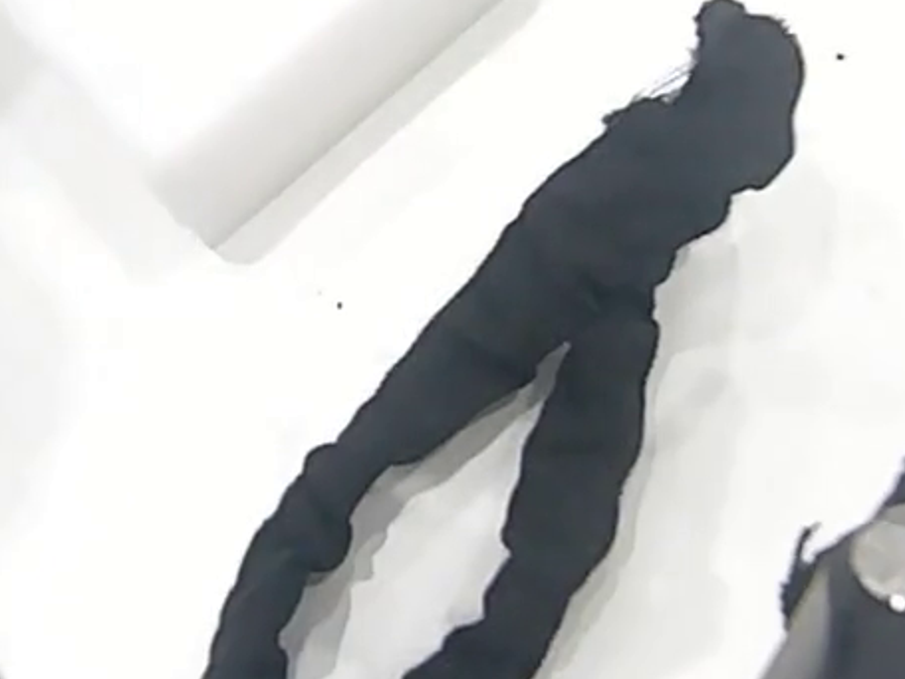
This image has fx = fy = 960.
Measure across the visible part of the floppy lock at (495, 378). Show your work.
Actual size ≈ 6.8 cm
Endpoints: (418, 333), (635, 461)
Size in pixels = √((635 − 418)² + (461 − 333)²) = 252 px
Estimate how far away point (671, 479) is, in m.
0.261
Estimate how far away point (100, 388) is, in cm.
31.0
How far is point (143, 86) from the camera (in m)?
0.286
